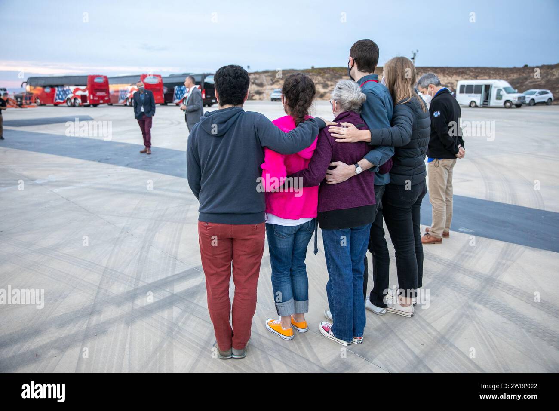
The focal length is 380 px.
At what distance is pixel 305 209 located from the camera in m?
2.55

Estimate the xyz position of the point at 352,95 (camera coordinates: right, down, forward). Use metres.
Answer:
(0.48, -0.72, 2.48)

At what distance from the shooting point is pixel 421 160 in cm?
300

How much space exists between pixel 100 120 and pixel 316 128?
1990 cm

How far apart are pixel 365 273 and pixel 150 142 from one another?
28.2 feet

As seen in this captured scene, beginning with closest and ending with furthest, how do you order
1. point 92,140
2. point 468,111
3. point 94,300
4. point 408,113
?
point 408,113 → point 94,300 → point 92,140 → point 468,111

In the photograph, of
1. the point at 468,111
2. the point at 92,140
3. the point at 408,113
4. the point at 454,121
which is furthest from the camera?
the point at 468,111

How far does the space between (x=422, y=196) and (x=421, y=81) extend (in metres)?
2.06

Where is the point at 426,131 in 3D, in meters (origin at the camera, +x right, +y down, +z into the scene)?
(1.14, -0.57, 2.94)

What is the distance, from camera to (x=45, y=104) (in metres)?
36.6

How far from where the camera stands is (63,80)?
113 feet

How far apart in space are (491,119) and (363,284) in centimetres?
1956

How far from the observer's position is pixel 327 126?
252cm

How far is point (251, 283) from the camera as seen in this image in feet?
8.26

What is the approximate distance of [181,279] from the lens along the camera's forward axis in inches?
145

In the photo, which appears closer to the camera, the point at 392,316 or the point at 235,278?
the point at 235,278

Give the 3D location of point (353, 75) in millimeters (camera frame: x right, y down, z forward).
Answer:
(544, -962, 2805)

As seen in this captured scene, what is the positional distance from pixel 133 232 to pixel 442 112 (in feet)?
13.0

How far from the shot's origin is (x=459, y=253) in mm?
4266

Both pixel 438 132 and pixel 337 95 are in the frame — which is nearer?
pixel 337 95

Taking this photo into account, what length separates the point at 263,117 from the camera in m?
2.26

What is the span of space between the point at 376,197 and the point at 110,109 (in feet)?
99.0

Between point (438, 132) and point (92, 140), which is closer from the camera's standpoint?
point (438, 132)
